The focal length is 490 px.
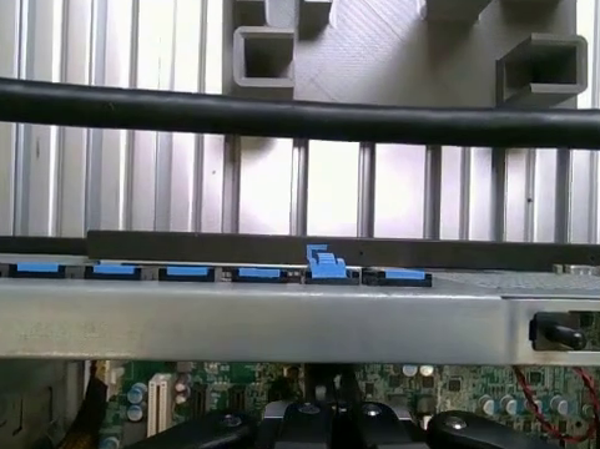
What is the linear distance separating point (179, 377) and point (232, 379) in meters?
0.029

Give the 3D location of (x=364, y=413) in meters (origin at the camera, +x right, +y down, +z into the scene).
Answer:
(0.015, 0.045, 0.114)

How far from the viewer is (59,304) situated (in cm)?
11.0

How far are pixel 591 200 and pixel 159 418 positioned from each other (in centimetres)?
28.0

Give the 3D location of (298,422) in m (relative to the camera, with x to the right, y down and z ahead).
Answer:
(0.000, 0.044, 0.107)

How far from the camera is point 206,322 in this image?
0.367 feet

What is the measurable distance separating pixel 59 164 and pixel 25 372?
12.8 cm

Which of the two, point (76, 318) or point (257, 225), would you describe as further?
point (257, 225)

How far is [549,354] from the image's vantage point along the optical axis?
119mm

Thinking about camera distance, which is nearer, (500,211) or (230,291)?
(230,291)

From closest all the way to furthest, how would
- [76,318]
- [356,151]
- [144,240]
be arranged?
[76,318] → [144,240] → [356,151]

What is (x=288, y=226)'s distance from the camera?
0.286 m

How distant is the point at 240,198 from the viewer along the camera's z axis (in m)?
0.285

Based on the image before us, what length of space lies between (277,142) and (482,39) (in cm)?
13.4

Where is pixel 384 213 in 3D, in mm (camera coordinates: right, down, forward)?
(50, -6, 290)

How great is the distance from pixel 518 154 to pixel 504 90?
1.57 inches

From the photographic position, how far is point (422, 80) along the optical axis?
0.945 feet

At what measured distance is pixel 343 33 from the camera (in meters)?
0.286

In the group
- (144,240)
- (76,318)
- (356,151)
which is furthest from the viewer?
(356,151)

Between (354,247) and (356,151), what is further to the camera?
(356,151)

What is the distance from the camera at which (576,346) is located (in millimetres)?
113

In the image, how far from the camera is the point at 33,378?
0.202 meters

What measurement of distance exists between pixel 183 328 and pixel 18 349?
38 millimetres
